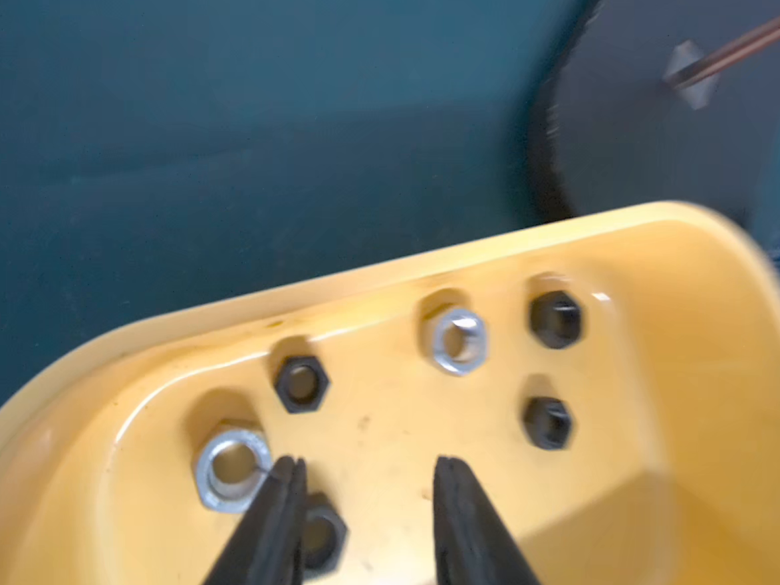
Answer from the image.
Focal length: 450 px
the black nut at <301, 383> distance from lens: 15.8 centimeters
the black nut at <301, 383> span across: 1.9 centimeters
